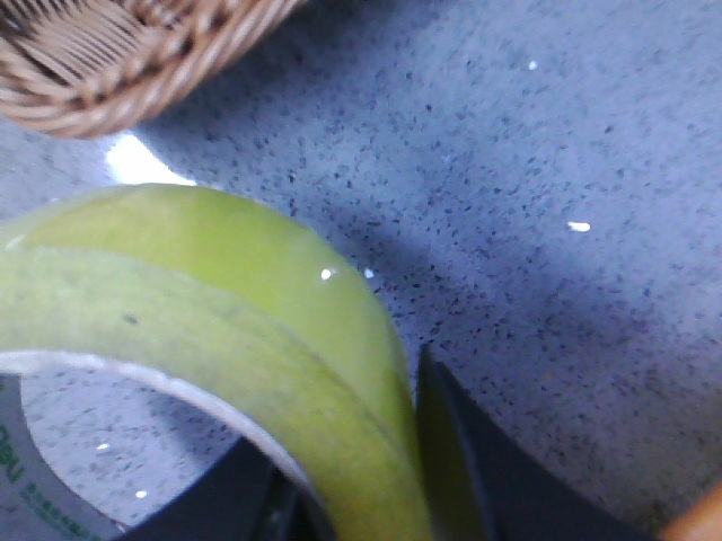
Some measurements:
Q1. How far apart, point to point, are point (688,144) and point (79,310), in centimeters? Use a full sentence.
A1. The direct distance between point (688,144) and point (79,310) works out to 21.2 cm.

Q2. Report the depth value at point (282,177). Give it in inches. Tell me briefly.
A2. The distance from the camera to point (282,177) is 8.2 in.

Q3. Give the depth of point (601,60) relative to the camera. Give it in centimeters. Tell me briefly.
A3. Point (601,60) appears at a camera distance of 20.7 cm.

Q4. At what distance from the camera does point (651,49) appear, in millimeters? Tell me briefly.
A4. Along the camera's viewing axis, point (651,49) is 207 mm out.

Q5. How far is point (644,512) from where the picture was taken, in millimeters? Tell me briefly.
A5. The distance from the camera to point (644,512) is 198 mm.

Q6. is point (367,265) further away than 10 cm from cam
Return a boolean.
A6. True

